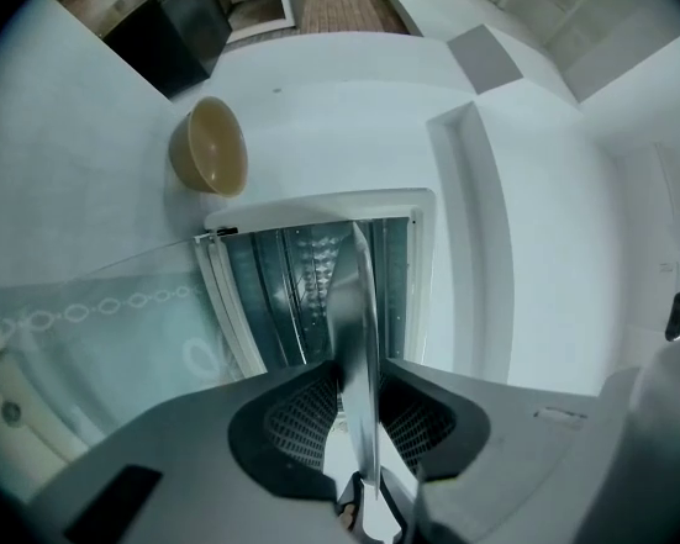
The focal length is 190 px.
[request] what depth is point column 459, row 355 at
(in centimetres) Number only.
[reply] 65
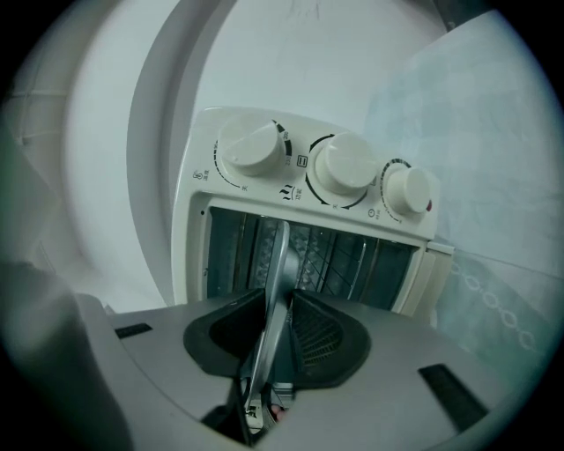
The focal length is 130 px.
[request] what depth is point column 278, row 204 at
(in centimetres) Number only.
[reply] 9
